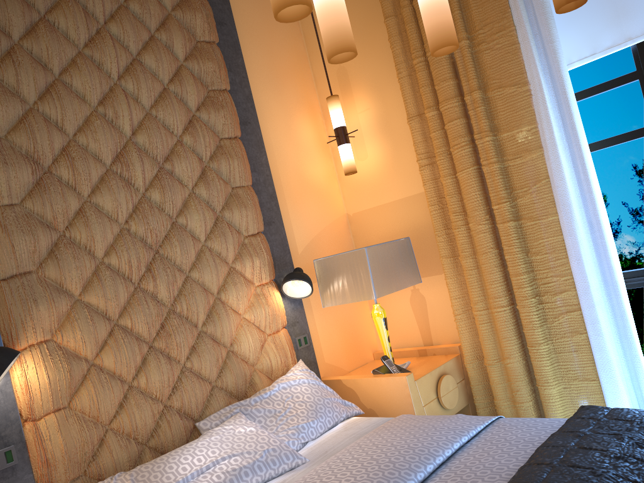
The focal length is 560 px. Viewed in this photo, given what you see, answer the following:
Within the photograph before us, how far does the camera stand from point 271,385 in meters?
3.10

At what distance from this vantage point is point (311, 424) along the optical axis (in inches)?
110

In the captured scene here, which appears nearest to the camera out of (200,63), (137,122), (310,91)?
(137,122)

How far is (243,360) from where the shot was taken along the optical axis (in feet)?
10.1

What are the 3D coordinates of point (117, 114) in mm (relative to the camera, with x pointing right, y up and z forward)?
(-1008, 684, 2755)

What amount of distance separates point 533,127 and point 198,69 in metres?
1.88

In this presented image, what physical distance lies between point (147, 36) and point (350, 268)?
1679mm

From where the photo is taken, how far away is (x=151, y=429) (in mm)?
2596

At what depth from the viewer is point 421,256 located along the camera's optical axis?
146 inches

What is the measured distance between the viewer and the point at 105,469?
2394 mm

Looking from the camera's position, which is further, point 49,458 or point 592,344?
point 592,344

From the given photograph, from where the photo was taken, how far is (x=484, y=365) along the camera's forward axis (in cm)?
335

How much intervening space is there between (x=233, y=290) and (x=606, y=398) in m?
2.05

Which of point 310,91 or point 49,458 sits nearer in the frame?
point 49,458

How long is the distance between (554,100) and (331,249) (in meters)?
1.68

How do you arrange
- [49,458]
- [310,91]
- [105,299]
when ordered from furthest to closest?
1. [310,91]
2. [105,299]
3. [49,458]

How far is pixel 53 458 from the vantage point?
7.38 feet

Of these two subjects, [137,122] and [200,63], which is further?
[200,63]

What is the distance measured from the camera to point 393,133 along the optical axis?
12.1 ft

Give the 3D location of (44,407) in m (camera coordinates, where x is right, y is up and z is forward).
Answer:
(-1.13, -0.63, 2.27)

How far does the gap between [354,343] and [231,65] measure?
6.54 ft

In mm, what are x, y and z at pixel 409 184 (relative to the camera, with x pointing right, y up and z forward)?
(578, 452, 3673)

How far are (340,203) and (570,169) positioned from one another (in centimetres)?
162
